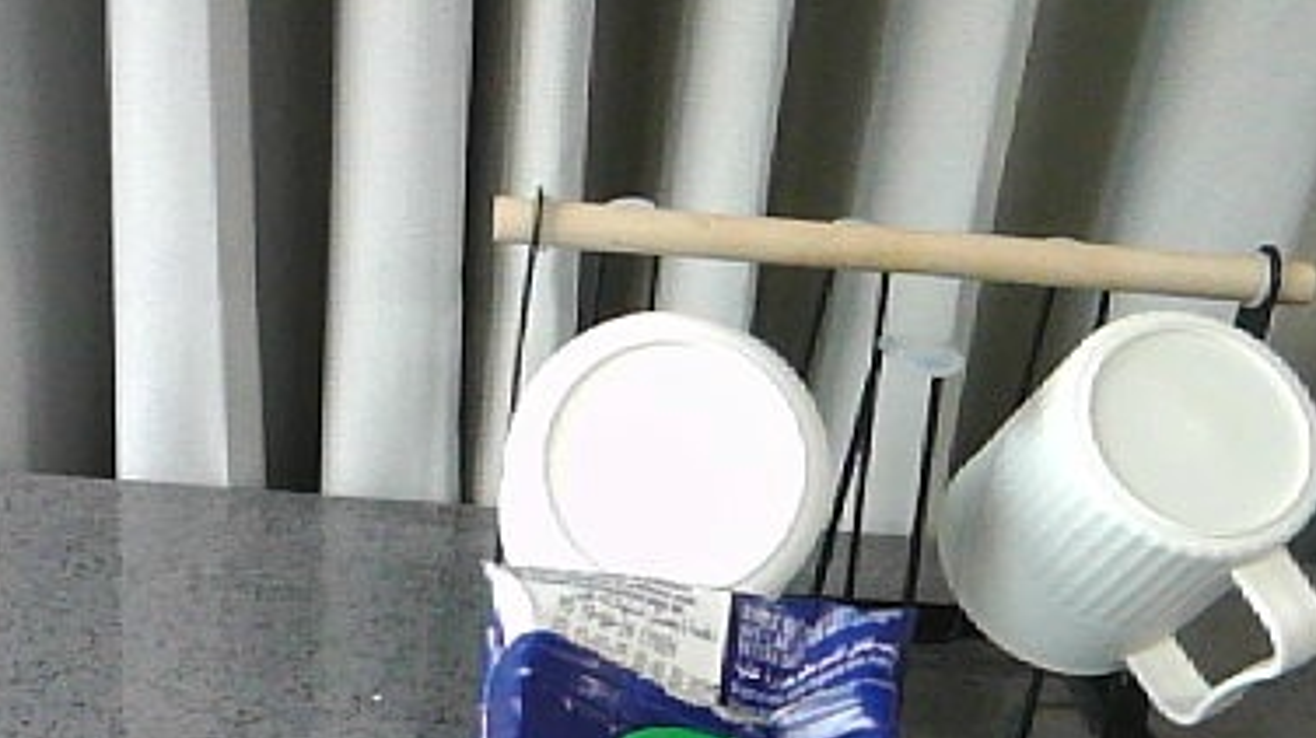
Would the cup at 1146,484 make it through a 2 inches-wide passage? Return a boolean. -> false
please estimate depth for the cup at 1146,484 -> The depth is 18 inches.
